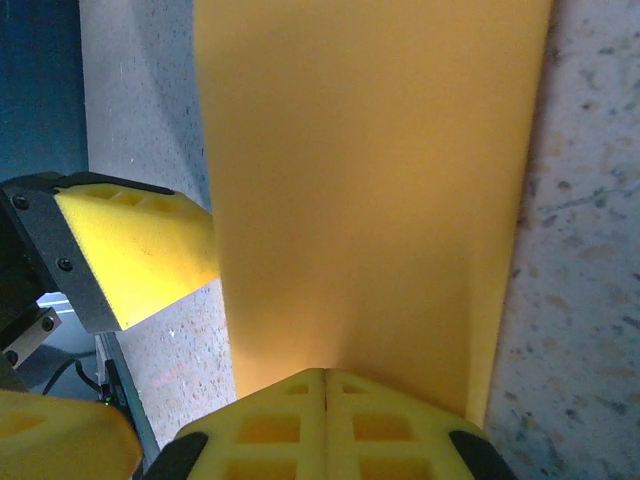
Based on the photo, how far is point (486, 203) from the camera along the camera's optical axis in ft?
0.20

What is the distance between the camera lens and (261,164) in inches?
4.62

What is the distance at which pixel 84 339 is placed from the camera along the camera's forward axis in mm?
718

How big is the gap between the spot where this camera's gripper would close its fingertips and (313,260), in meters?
0.03

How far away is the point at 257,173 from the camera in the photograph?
4.73 inches

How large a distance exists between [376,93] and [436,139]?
17mm

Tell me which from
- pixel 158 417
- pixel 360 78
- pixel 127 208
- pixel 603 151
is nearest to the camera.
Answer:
pixel 603 151

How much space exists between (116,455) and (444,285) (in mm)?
63

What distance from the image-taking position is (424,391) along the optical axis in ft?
0.25

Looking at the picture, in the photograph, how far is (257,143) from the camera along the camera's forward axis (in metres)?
0.12

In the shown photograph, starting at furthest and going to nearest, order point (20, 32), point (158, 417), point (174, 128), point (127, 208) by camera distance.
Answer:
point (20, 32) → point (158, 417) → point (174, 128) → point (127, 208)

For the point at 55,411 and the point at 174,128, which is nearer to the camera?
the point at 55,411

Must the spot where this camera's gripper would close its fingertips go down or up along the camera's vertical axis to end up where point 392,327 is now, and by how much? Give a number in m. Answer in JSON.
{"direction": "up", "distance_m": 0.018}

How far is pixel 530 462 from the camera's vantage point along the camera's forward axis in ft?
0.20

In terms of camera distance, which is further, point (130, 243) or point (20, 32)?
point (20, 32)

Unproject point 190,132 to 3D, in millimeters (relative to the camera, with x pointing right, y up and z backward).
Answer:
(-64, 55, -191)

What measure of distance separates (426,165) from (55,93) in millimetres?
734

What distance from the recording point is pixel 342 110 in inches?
3.34

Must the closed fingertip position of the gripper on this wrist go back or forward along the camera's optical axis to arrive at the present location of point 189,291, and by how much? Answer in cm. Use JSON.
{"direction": "forward", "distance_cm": 5.2}

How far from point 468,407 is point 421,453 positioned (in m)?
0.02

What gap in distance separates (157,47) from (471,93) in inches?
8.94

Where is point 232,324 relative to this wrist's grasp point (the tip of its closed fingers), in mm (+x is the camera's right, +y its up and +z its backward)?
(-34, 5, -51)

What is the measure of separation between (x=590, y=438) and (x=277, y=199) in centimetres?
8.6

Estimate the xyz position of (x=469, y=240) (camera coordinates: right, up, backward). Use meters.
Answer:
(0.025, 0.001, -0.065)

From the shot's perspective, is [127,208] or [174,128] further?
[174,128]

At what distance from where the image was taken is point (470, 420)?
0.07 m

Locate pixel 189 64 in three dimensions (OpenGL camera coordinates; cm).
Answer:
(-6.3, 8.5, -18.5)
